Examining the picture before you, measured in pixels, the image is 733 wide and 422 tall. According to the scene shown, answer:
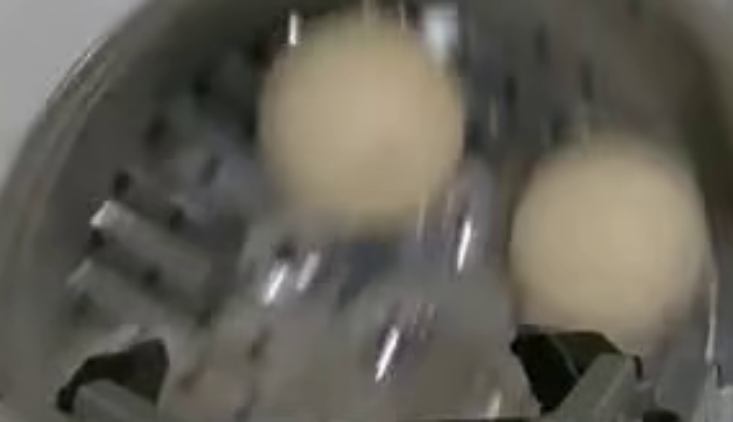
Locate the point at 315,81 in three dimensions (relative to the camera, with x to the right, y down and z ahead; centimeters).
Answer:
(-1.8, -4.3, 28.1)

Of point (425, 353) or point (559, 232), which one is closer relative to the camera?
point (559, 232)

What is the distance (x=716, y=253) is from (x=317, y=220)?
16.2cm

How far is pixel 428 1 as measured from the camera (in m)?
0.318

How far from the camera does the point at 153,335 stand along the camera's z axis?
1.034 feet

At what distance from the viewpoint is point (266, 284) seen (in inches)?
12.64

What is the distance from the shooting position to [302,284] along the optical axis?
32.3 centimetres

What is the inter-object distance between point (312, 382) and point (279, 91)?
0.113 m

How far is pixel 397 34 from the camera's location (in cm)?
29.4

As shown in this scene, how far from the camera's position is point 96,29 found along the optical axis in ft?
1.411

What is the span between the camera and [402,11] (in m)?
0.317

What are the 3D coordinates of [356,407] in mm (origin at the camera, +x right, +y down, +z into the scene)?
(-5, 75, 332)

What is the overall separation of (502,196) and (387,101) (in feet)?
0.254

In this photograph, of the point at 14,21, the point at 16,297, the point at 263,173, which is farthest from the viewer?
the point at 14,21

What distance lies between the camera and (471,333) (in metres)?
0.336

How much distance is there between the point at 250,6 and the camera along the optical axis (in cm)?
30.2

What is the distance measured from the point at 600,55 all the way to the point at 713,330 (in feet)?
0.390

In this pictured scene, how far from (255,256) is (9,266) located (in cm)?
8.9

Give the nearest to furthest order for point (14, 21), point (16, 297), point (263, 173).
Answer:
point (16, 297) → point (263, 173) → point (14, 21)

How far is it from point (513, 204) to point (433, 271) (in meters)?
0.040

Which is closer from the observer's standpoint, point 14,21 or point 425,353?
point 425,353

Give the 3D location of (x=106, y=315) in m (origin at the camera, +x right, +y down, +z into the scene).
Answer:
(-0.097, 0.038, 0.311)

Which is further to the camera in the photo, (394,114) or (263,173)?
(263,173)
